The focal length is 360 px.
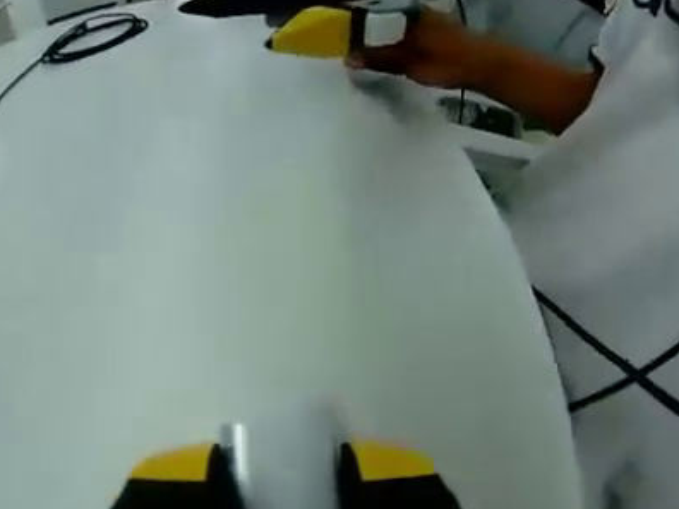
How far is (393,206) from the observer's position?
0.681ft

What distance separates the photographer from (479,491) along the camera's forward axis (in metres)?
0.121

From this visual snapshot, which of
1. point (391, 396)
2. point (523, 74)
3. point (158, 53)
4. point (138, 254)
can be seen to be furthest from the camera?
point (158, 53)

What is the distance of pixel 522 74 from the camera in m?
0.275

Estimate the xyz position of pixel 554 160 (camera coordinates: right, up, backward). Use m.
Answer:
(0.190, 0.083, -0.267)

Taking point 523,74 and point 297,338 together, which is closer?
point 297,338

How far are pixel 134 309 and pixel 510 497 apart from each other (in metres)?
0.193

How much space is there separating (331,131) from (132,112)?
16.2 cm

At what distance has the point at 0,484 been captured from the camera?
8.0 centimetres

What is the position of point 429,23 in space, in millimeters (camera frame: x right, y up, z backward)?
(80, 185, -242)

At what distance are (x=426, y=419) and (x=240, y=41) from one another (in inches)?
15.52

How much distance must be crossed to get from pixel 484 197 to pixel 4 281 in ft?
0.997

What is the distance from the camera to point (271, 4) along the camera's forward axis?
0.759 feet

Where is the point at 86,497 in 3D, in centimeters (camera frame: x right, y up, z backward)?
(-9.6, -9.7, -9.2)

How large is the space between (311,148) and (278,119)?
0.042 m

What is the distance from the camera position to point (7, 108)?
250 millimetres

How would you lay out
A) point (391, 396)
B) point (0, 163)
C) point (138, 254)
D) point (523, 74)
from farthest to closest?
point (523, 74) → point (0, 163) → point (138, 254) → point (391, 396)

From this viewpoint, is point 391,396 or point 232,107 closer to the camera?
point 391,396

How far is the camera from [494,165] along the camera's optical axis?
0.419 metres

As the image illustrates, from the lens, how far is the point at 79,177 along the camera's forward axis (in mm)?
193

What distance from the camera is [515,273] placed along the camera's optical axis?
0.632 feet

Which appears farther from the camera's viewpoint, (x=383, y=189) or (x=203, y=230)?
(x=383, y=189)

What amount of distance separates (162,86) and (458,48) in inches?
10.18
